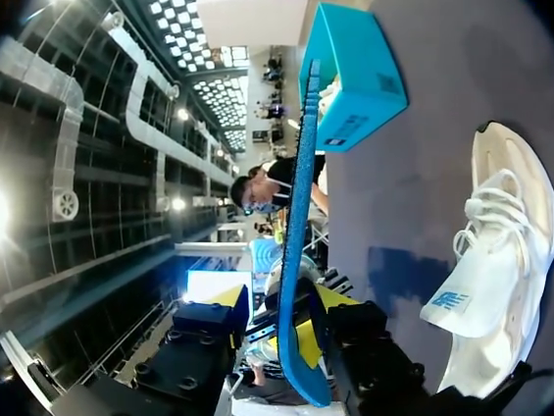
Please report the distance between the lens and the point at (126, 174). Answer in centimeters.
I'd say 499.2 centimeters.
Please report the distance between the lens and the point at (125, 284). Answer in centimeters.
I'd say 463.7 centimeters.
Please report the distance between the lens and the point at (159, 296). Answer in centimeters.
I'd say 624.3 centimeters.
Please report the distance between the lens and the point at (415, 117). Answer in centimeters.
I'd say 28.4 centimeters.
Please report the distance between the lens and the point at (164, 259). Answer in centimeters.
I'd say 657.0 centimeters.
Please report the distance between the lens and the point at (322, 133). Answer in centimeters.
I'd say 48.8 centimeters.
